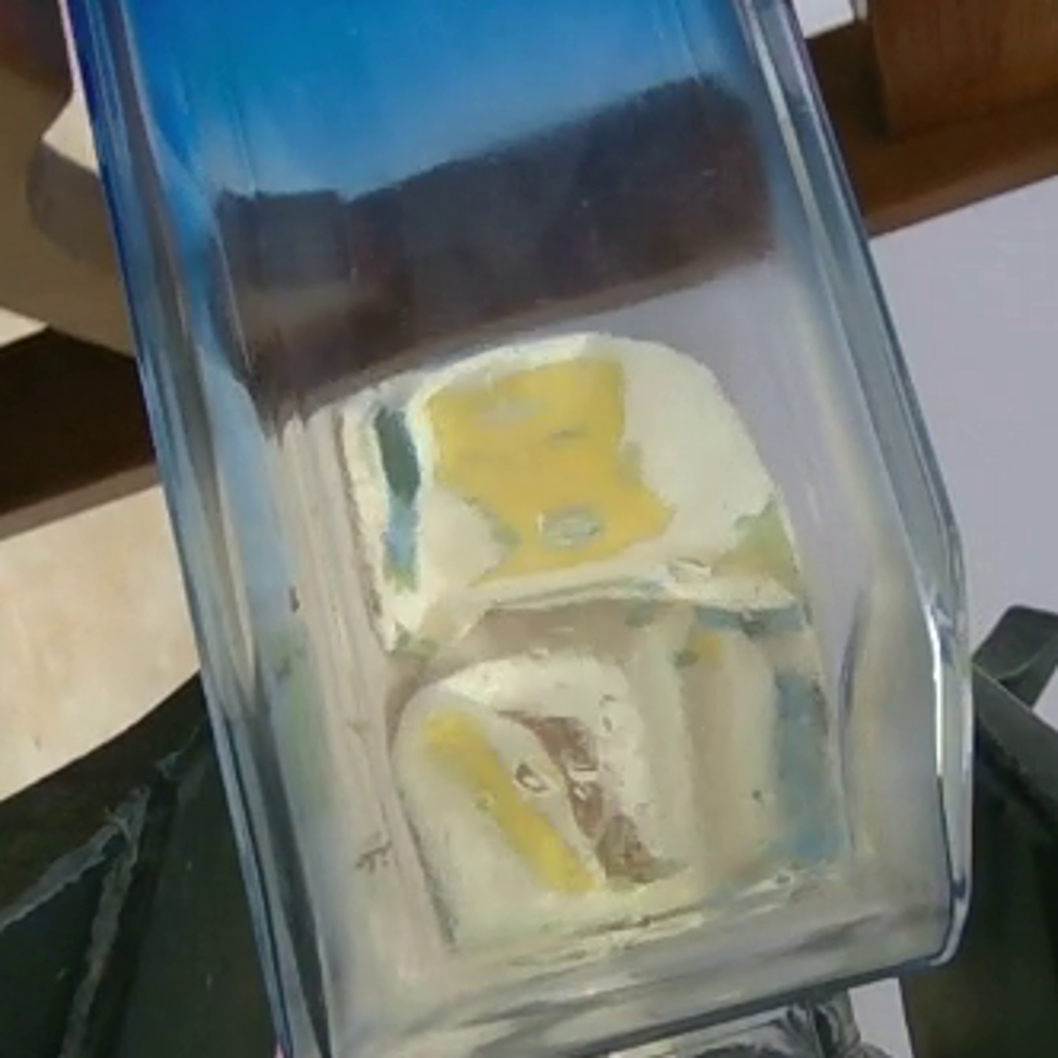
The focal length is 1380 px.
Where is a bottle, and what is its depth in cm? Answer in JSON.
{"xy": [559, 511], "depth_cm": 10.1}
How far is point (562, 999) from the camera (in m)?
0.097
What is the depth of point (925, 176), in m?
0.201
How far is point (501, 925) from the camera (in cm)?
9.7
